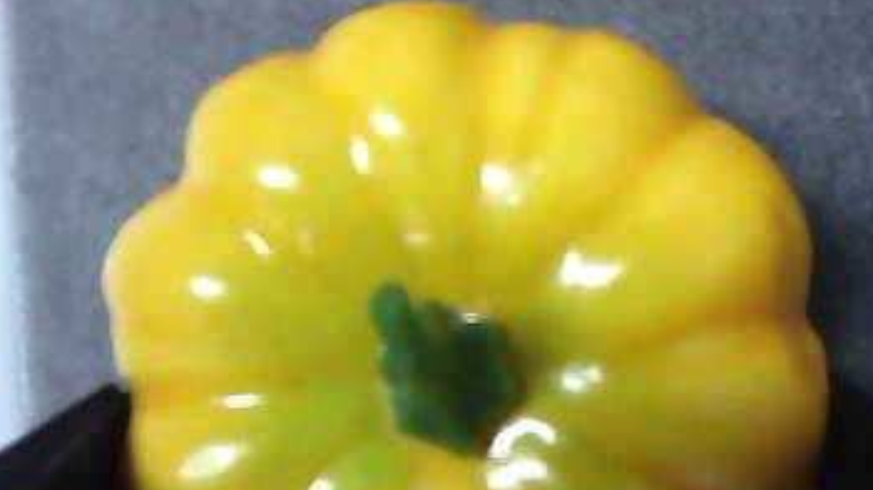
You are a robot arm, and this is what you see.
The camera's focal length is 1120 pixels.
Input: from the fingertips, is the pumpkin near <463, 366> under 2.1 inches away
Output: Yes.
